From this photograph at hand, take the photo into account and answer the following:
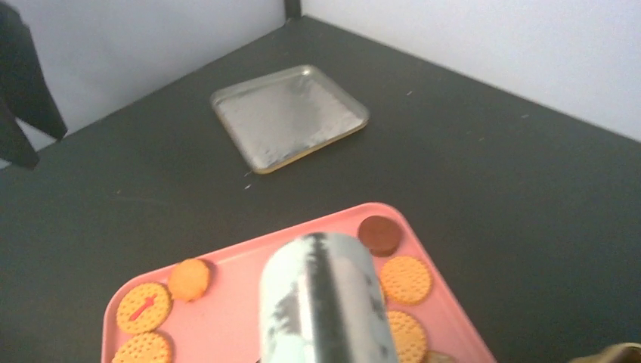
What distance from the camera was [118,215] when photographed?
38.4 cm

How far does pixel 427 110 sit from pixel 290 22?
389mm

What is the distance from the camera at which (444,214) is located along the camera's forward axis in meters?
0.371

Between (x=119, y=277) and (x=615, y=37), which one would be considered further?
(x=615, y=37)

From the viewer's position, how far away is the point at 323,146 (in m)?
0.448

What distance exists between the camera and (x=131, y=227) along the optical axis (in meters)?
0.373

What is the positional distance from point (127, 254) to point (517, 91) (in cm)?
60.4

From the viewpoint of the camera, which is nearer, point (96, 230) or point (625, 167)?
point (96, 230)

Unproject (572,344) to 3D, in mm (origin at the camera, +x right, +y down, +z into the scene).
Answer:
(221, 140, 280)

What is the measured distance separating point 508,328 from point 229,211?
305mm

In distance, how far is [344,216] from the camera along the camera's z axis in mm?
365

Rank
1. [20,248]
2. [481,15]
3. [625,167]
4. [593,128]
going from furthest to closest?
1. [481,15]
2. [593,128]
3. [625,167]
4. [20,248]

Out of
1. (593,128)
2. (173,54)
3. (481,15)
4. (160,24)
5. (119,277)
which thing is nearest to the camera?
(119,277)

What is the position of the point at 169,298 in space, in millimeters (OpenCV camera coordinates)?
(-141, 111, 311)

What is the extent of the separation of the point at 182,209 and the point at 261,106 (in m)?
0.203

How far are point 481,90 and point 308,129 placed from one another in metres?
0.292

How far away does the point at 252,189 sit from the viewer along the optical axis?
40.4 centimetres

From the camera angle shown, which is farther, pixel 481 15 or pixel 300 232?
pixel 481 15

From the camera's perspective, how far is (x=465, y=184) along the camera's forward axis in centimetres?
39.8

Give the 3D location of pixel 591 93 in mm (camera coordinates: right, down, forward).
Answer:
(392, -127, 462)

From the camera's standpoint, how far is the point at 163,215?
1.256 ft

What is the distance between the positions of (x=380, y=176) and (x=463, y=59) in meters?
0.306

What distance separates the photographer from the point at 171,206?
0.390m
